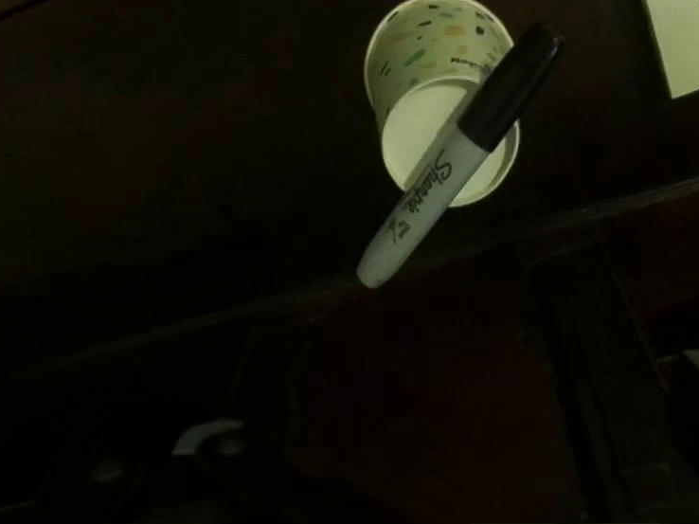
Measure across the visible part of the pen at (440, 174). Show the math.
Actual size ~ 13.3 cm
Edges: (359, 276), (552, 34)
Size in pixels = sqrt((552 - 359)**2 + (276 - 34)**2) = 310 px
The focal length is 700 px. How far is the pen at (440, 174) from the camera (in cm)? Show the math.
Depth = focal length * actual size / size in pixels = 700 * 13.3 / 310 = 30.0 cm
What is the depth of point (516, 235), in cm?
44.5
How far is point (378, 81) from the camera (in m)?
0.34
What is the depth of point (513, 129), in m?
0.31
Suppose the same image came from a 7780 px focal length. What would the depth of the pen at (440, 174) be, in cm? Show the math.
Depth = focal length * actual size / size in pixels = 7780 * 13.3 / 310 = 333.8 cm
